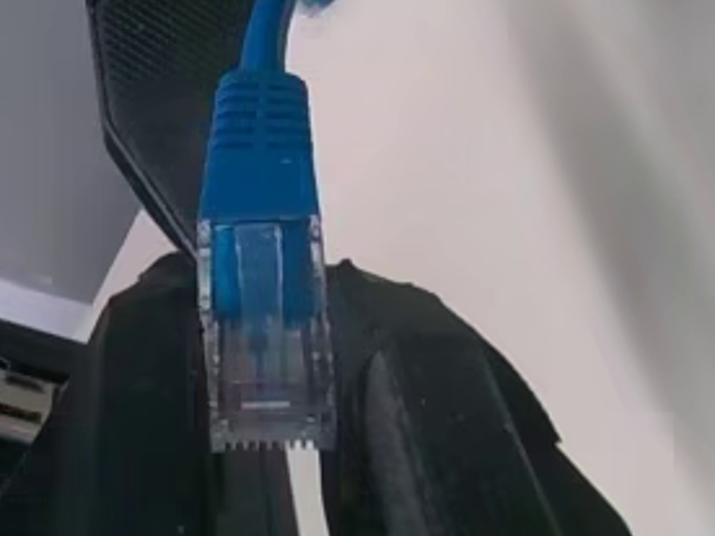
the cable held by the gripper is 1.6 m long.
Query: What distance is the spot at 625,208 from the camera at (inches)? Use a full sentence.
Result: The distance from the camera to the spot at 625,208 is 8.9 inches.
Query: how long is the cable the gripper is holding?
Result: 1.6 m
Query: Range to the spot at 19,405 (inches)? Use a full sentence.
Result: The spot at 19,405 lies at roughly 13.7 inches from the camera.
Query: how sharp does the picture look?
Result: a bit soft and blurry
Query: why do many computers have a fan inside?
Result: it moves air over hot parts so they don't overheat.
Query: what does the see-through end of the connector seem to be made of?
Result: clear plastic
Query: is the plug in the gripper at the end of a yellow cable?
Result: no, the cable is blue.
